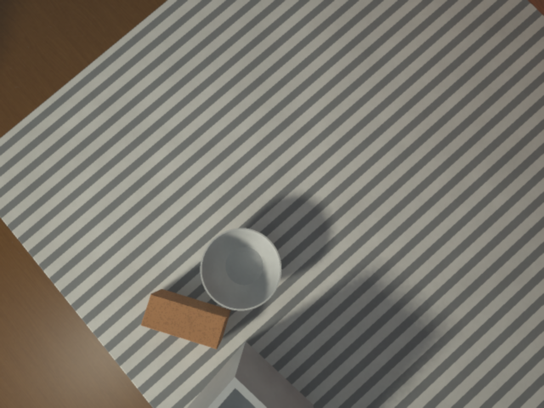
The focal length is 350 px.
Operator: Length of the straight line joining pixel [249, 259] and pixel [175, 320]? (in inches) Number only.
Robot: 4.4
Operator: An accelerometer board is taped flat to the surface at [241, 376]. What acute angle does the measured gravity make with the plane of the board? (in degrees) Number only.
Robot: 0
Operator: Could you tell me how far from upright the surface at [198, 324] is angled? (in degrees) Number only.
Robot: 90
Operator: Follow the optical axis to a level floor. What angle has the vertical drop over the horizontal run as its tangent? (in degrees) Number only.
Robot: 85
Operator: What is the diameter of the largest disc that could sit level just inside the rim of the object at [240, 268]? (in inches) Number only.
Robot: 3.6
